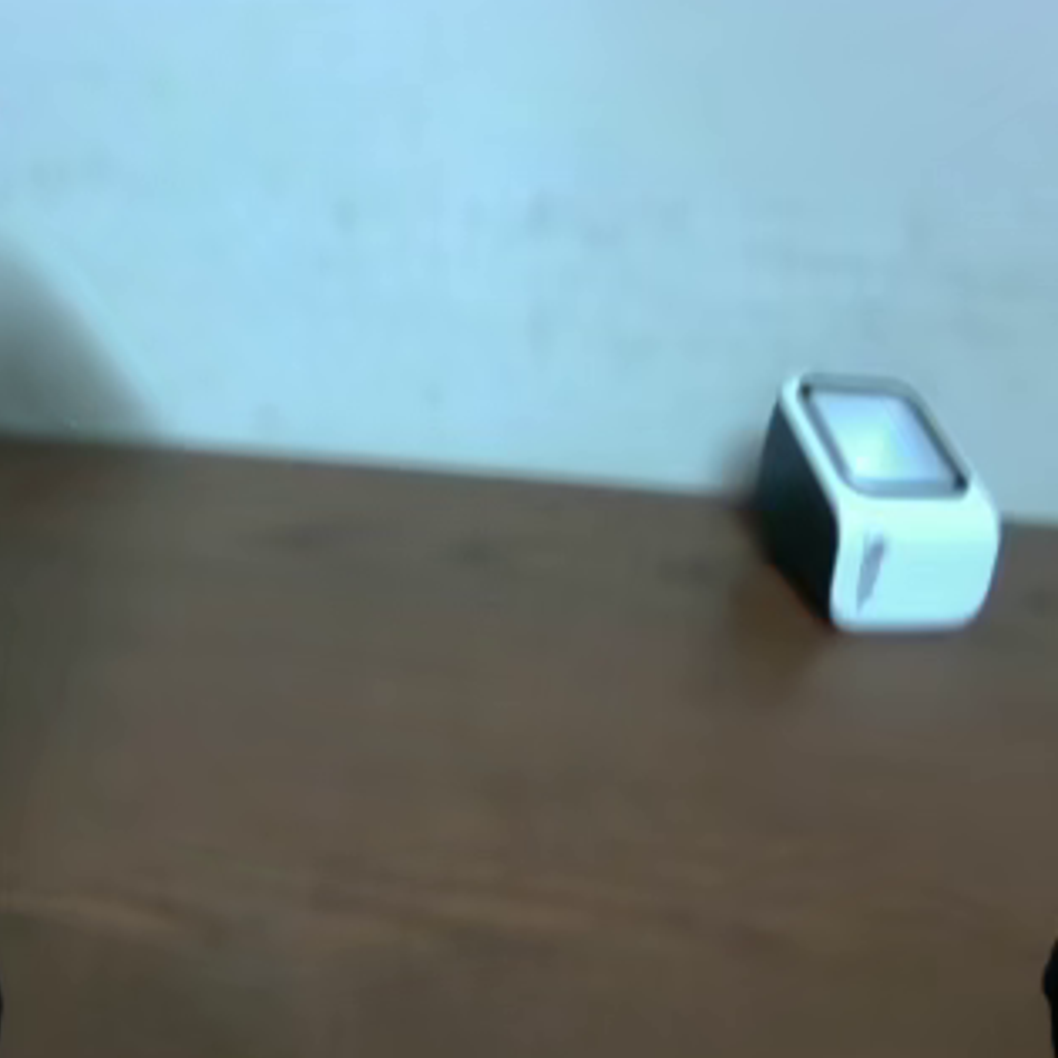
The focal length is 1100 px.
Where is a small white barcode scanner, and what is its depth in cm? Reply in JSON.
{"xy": [878, 515], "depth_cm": 49.3}
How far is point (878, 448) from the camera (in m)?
0.528
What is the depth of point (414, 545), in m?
0.541
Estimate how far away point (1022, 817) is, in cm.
41.6
